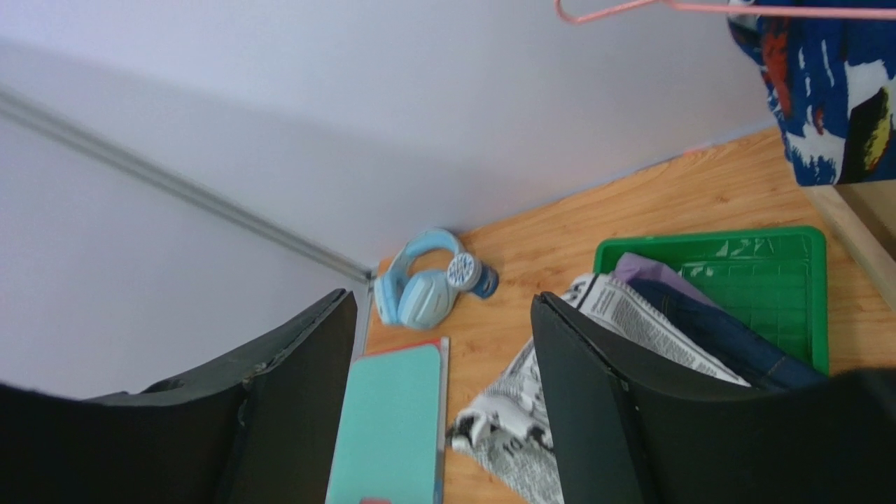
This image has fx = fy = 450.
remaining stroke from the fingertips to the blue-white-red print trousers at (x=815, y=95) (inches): 7.7
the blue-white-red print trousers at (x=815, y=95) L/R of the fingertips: right
